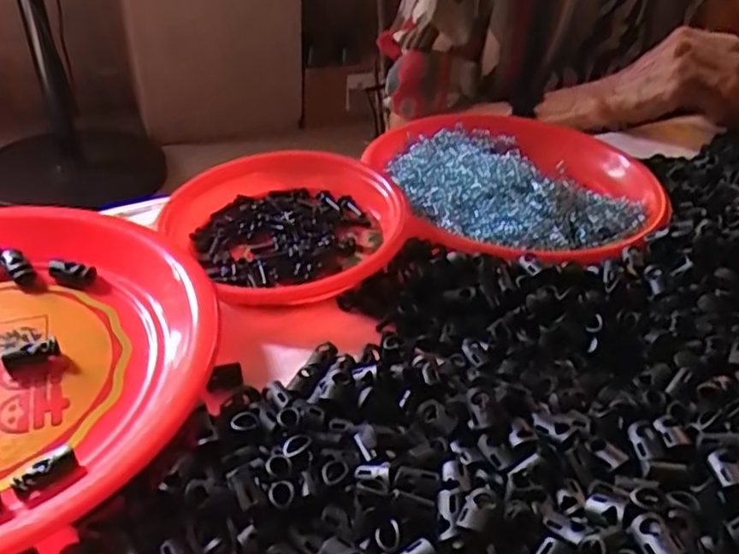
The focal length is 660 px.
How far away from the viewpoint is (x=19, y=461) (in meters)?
0.300

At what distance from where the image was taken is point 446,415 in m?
0.315

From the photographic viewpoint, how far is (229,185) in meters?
0.493

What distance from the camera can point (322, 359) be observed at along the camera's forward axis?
350 mm

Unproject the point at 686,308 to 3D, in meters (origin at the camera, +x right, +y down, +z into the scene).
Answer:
(0.181, 0.018, 0.378)

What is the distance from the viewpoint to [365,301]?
1.309 ft

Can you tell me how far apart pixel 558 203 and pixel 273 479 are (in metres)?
0.280

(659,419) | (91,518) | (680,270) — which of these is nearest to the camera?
(91,518)

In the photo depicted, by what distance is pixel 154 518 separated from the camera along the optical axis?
275 mm

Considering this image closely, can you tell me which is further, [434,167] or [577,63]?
[577,63]

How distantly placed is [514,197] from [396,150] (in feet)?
0.383

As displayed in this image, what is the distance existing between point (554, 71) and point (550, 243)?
1.212ft

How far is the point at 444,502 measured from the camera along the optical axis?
0.266 metres

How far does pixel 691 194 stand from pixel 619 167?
54mm

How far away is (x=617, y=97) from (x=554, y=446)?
423 mm

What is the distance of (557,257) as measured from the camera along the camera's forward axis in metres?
0.414

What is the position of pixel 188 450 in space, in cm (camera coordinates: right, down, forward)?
(-8.0, 7.7, 29.3)

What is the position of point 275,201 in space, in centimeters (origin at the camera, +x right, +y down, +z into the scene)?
(-6.7, -5.4, 47.1)

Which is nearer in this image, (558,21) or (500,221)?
(500,221)

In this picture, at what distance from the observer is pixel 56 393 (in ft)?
1.093

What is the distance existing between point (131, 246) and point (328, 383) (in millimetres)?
171

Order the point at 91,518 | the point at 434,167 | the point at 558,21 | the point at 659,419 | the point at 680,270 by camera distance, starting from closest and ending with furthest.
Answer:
1. the point at 91,518
2. the point at 659,419
3. the point at 680,270
4. the point at 434,167
5. the point at 558,21

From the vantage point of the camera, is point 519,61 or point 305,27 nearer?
point 519,61
